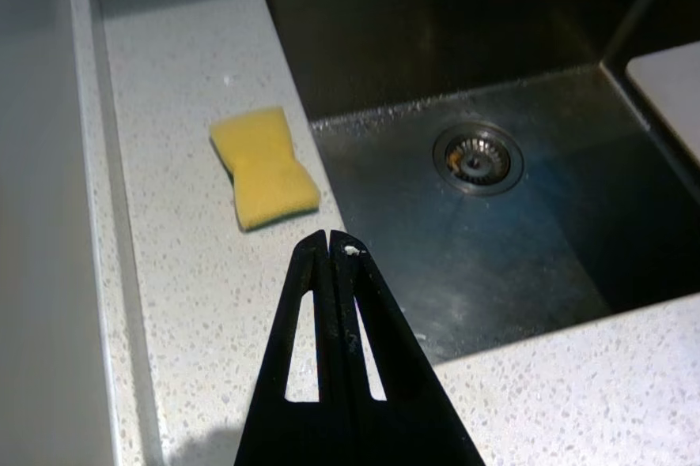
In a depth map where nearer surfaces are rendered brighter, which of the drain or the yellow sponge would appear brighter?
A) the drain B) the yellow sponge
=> B
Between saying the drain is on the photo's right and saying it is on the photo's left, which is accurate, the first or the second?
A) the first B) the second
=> A
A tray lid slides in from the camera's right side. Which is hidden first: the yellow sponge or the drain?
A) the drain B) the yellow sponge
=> A
